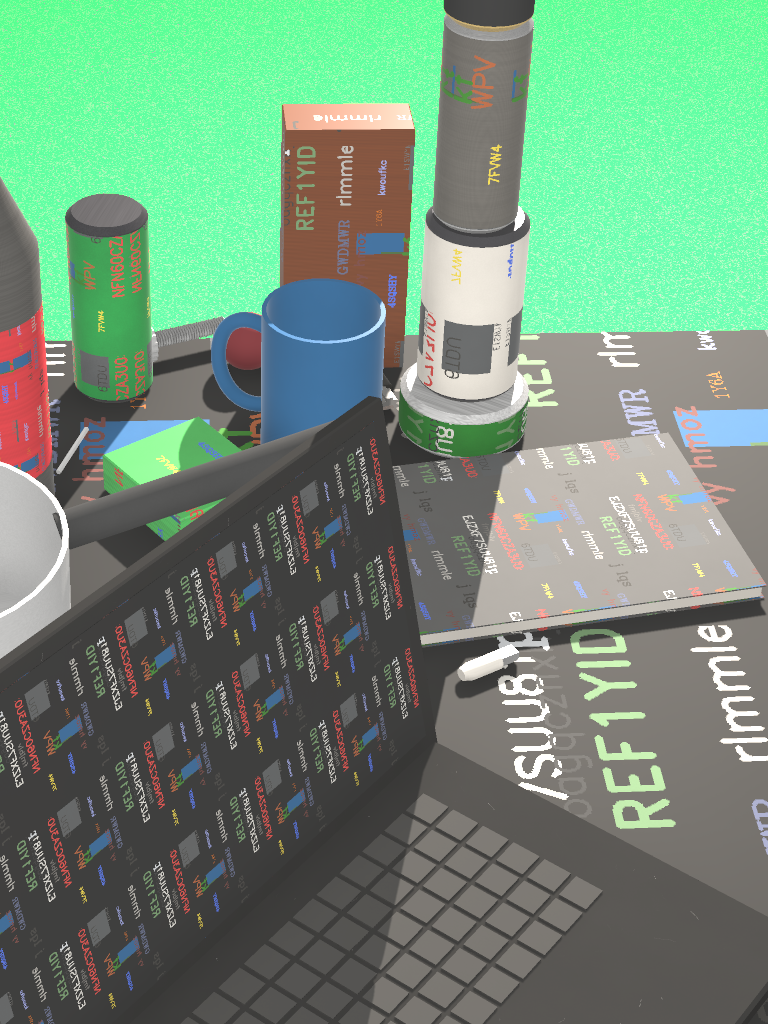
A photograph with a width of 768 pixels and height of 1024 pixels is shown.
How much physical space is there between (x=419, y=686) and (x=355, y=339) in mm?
265

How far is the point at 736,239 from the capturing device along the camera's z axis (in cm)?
351.9

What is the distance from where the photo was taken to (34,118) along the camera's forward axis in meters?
3.77

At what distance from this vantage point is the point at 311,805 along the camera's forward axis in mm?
1072

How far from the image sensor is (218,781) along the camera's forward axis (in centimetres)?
100.8

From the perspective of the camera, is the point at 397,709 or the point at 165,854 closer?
the point at 165,854

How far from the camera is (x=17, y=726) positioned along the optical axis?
89.3 cm

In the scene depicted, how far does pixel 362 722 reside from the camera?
1.09 meters

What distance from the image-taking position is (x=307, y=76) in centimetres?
395.2

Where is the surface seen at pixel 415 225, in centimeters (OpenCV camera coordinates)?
(5.2, -47.4, 351.4)

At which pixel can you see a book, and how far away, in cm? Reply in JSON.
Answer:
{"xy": [564, 539], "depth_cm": 130.5}

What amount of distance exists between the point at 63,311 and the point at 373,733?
224.5cm

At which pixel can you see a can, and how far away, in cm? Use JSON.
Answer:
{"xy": [461, 420], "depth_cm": 136.6}

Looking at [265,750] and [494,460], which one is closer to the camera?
[265,750]

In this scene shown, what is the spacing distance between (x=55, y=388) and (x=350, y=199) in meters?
0.24

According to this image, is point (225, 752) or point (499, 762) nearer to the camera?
point (225, 752)

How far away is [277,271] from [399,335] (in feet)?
6.38

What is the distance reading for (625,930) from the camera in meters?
1.05

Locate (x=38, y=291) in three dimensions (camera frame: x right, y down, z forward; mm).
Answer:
(-200, -127, 1226)
